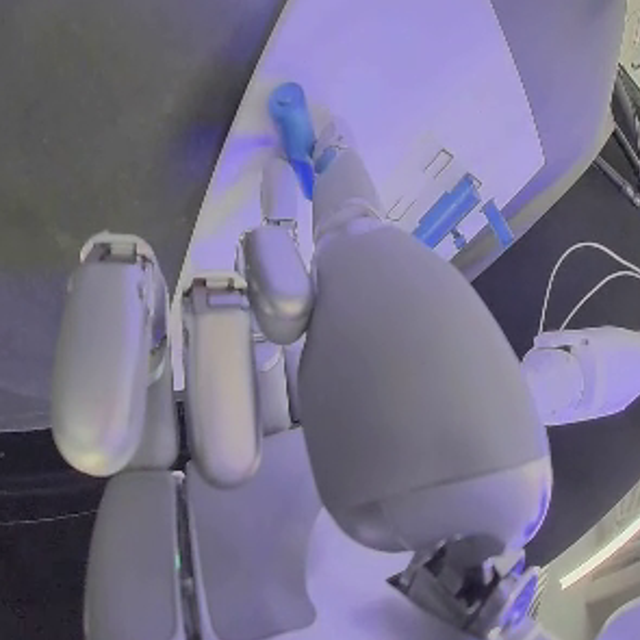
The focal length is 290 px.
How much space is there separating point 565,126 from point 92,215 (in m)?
0.45

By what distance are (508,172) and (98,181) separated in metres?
0.35

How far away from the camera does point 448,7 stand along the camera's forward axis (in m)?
0.09

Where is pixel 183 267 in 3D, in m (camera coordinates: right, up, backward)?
(-0.079, 0.022, -0.158)

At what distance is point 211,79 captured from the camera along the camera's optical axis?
0.277 feet

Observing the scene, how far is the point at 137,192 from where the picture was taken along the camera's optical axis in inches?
4.21

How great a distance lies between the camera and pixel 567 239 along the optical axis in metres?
0.61

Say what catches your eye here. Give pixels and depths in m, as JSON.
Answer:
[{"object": "peg", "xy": [293, 124], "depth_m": 0.099}]

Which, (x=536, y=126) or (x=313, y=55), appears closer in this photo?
(x=313, y=55)

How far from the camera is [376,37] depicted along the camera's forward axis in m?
0.09

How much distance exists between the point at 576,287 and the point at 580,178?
0.24 m

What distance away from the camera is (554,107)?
0.20 m

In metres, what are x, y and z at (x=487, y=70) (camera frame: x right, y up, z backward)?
(0.100, 0.114, -0.127)

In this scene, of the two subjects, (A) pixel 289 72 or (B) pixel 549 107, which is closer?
(A) pixel 289 72

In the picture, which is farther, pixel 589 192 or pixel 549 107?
pixel 589 192

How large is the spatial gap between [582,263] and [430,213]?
2.430 ft

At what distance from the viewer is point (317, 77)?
0.10 m

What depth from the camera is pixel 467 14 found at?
93mm
